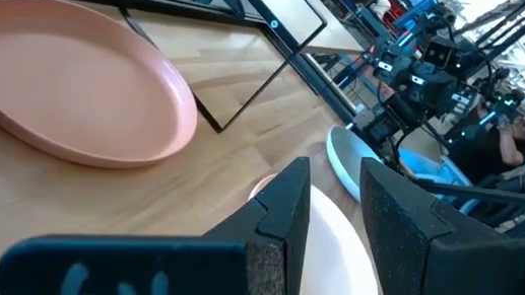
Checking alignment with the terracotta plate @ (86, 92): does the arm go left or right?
Left.
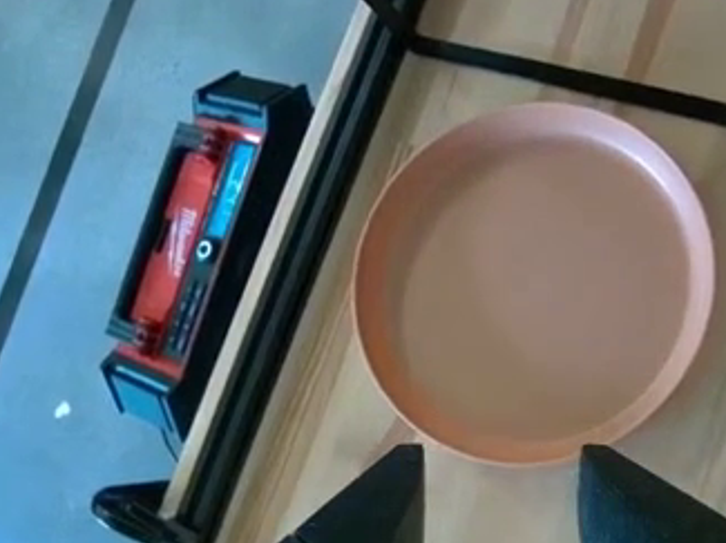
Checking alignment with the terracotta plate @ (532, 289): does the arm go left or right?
Right.
